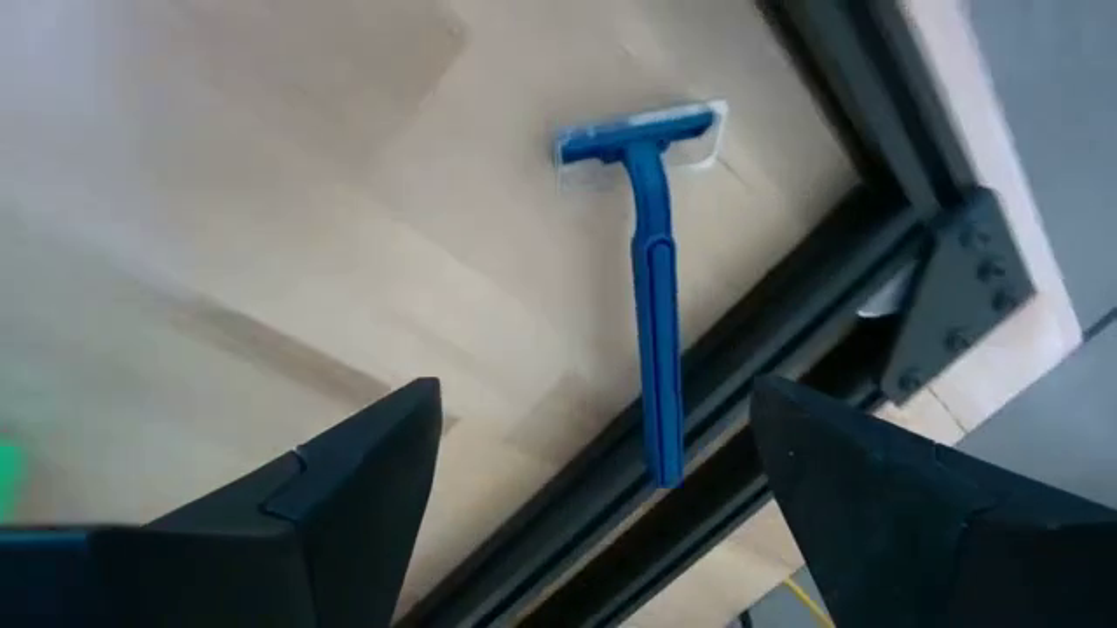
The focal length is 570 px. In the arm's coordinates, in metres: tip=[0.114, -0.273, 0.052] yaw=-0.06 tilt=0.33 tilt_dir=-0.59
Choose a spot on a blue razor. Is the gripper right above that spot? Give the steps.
Blue razor: at (650, 262)
Spot straight below the gripper: (532, 273)
Error right in the picture ≈ 0.024 m
Error up in the picture ≈ 0.010 m
Picture right, in the arm's axes = (cos(yaw), sin(yaw)) = (cos(-0.06), sin(-0.06)) = (0.998, -0.060)
Picture up, in the arm's axes = (-sin(yaw), cos(yaw)) = (0.060, 0.998)
Move = error right × picture right + error up × picture up = 0.024 × (0.998, -0.060) + 0.010 × (0.060, 0.998) = (0.025, 0.009) m
Target = tip + move = (0.114, -0.273) + (0.025, 0.009) = (0.139, -0.264) m
Length of the move = √(0.025² + 0.009²) = 0.027 m
Lined up (within 0.02 m)? 0.027 ≥ 0.02, so no
